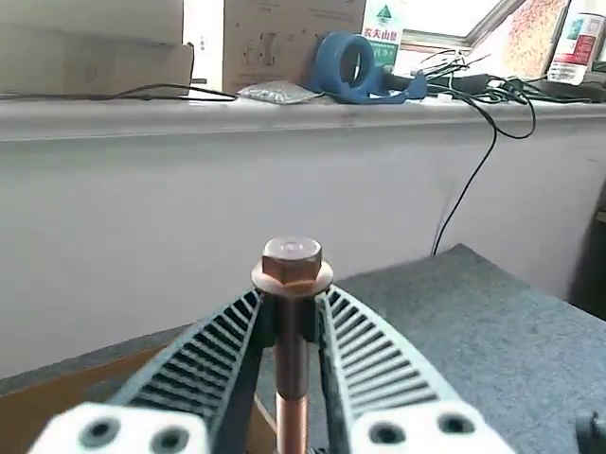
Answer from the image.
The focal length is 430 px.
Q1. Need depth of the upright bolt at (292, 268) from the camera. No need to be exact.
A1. 113 mm

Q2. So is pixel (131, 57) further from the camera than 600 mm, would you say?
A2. No

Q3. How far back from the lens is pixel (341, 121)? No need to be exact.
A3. 507 mm

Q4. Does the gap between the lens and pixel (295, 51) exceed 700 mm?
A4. No

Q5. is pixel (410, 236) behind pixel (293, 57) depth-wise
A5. Yes

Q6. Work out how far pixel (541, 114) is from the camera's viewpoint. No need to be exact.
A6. 752 mm

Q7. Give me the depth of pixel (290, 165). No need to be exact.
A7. 515 mm

